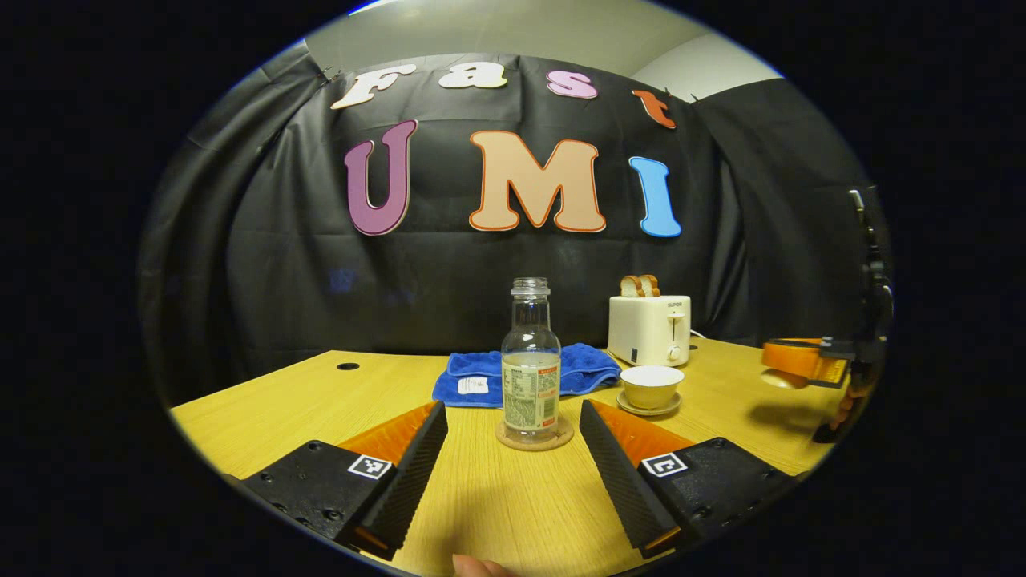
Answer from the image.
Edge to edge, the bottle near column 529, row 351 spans 5.8 centimeters.
